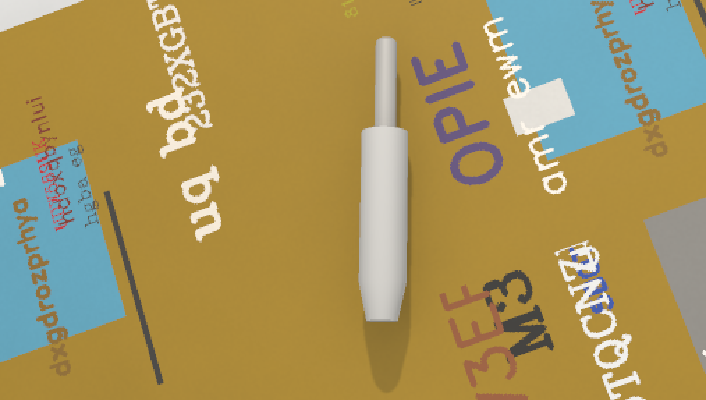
Estimate the camera's range to the book seen at (592, 215).
a. 19cm
b. 30cm
a
Find the distance between the spot at (59, 177) and the camera.
a. 5cm
b. 10cm
c. 21cm
d. 2cm
c
Find the distance between the book seen at (592, 215) and the spot at (575, 329).
2cm
How far away from the viewer does the plug seen at (383, 197) sit?
a. 79cm
b. 19cm
c. 49cm
d. 30cm
b
I'm wondering how far the plug seen at (383, 197) is from the spot at (300, 94).
a. 3cm
b. 5cm
a
